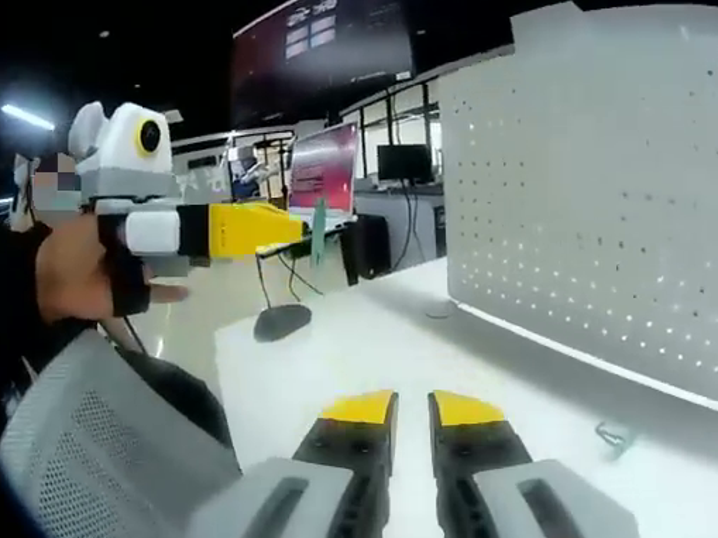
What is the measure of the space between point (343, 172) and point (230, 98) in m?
0.479

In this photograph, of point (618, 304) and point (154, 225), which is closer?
point (154, 225)

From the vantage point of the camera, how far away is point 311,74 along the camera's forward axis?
61.0cm

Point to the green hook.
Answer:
[318,222]

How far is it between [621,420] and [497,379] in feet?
0.503

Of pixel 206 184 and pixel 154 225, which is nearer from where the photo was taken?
pixel 154 225

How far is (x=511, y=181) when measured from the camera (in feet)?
1.043

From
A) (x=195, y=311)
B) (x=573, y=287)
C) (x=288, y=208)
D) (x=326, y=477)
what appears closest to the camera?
(x=326, y=477)

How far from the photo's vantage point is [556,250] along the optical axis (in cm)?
28.6

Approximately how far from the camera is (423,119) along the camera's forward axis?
418.2 centimetres

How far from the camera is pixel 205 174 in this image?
5.070 metres

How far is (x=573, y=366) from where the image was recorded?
0.273 meters

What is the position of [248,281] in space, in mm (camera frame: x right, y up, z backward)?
(-1278, -157, -3294)

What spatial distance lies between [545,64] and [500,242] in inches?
9.29

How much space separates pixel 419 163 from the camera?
9.265 feet

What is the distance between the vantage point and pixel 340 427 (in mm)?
77

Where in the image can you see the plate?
(645,187)

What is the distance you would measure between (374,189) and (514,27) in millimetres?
2349

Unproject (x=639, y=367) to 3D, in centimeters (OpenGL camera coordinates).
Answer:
(30.0, -11.9, -20.5)
